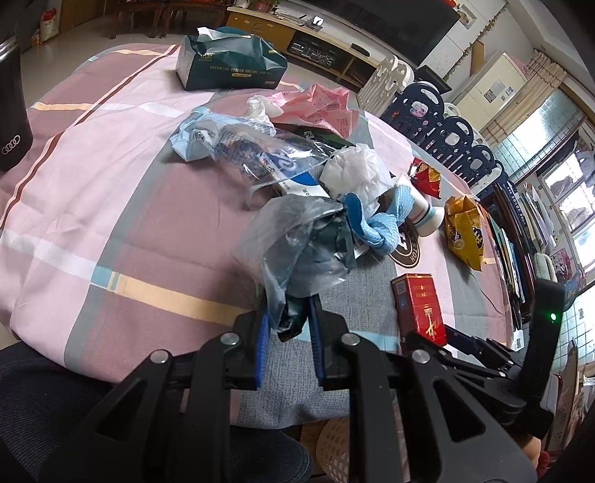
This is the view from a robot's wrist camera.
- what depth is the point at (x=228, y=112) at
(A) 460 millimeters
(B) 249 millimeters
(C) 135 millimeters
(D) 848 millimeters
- (B)
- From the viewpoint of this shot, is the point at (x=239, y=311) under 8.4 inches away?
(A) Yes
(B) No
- (A)
